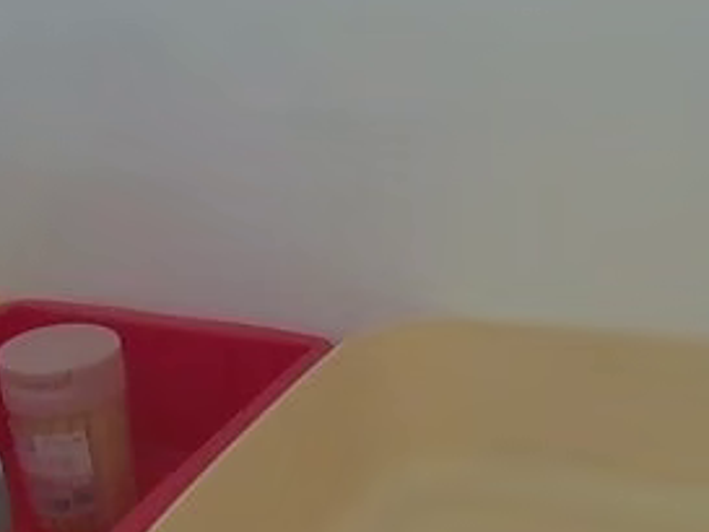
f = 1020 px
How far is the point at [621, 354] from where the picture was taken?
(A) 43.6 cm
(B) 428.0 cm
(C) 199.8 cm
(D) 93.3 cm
A
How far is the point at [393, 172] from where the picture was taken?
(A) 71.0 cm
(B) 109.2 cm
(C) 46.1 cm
C
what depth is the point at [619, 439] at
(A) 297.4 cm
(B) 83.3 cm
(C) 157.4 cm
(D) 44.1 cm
D
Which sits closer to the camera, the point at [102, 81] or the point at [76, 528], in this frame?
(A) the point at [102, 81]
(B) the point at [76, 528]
B
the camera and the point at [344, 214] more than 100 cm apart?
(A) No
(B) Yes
A
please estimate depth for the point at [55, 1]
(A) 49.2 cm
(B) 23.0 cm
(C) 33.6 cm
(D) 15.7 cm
A
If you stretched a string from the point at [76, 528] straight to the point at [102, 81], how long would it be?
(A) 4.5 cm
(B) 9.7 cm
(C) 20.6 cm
C
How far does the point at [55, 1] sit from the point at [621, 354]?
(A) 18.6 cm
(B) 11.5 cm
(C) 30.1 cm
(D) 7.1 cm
C
